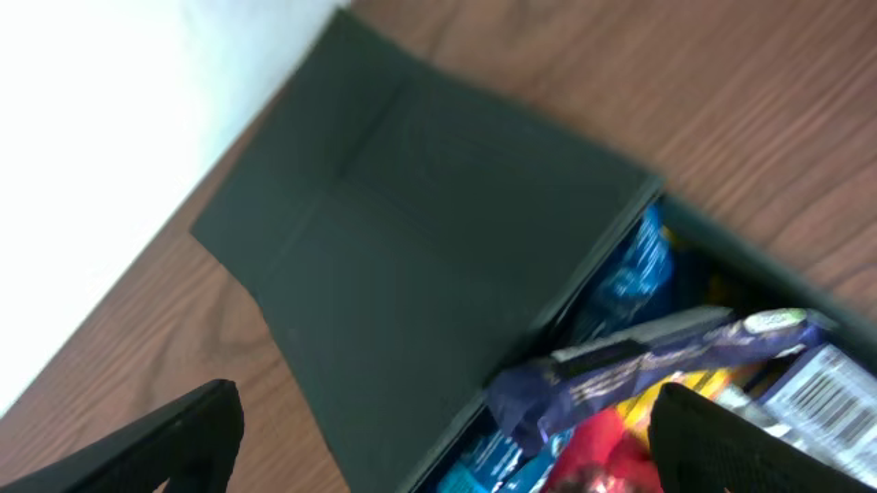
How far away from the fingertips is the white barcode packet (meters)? 0.177 m.
